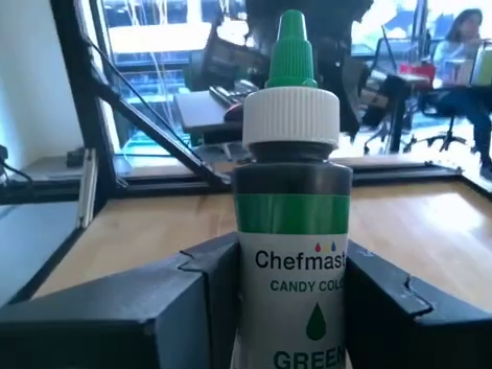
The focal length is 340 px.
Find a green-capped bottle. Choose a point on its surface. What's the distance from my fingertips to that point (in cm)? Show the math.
Where the fingertips would meet: at (289, 246), depth ≈ 10.9 cm
Green-capped bottle: at (290, 186), depth ≈ 8.4 cm
Forward = object depth − fingertip depth = 8.4 − 10.9 = -2.5 cm
Right of the fingertips ≈ -0.2 cm
Down from the fingertips ≈ -1.9 cm
Total distance = √(forward² + right² + down²) = √((-2.5)² + (-0.2)² + (-1.9)²) = 3.1 cm
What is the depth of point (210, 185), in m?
0.694
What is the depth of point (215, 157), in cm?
89.8
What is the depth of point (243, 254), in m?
0.090
